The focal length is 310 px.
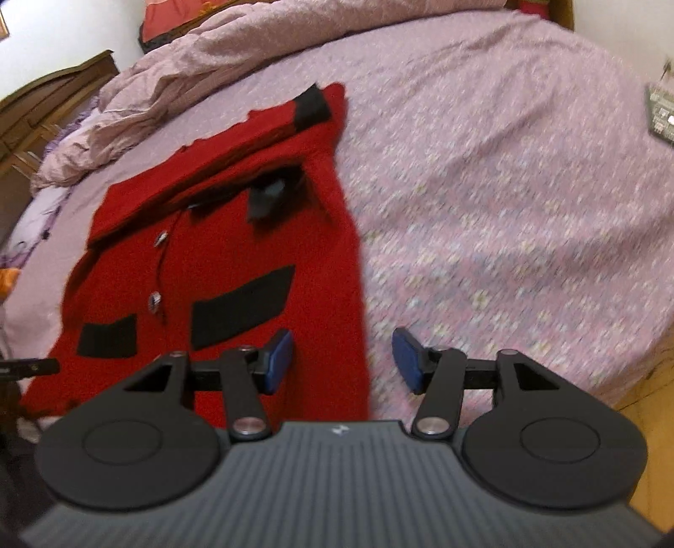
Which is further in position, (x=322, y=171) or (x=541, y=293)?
(x=322, y=171)

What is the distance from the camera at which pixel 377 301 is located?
0.177 meters

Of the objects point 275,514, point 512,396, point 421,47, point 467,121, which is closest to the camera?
point 275,514

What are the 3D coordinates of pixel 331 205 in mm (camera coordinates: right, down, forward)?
(-8, -40, 227)

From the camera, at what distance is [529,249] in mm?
177

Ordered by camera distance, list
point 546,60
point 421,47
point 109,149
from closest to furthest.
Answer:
1. point 546,60
2. point 421,47
3. point 109,149

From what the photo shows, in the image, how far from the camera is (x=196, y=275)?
10.37 inches

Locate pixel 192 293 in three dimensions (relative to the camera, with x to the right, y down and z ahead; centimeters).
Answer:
(-13.5, 2.9, 25.9)

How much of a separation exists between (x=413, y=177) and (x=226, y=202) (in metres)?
0.183

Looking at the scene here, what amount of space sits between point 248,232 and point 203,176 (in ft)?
0.382

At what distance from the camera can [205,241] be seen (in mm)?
278

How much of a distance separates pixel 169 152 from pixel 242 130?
278mm

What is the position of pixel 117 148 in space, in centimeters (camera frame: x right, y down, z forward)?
(-65.8, -33.1, 70.3)

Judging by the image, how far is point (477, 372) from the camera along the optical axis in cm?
8.4

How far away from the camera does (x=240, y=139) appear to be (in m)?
0.327

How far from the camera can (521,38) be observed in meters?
0.366

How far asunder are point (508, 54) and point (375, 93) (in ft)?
0.741

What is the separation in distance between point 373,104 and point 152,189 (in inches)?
11.61

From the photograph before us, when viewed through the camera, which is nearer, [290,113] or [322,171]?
[322,171]

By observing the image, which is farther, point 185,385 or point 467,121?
point 467,121

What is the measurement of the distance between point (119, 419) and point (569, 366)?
0.198m

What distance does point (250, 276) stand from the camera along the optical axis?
23.8 centimetres

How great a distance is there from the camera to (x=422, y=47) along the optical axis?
45.0cm
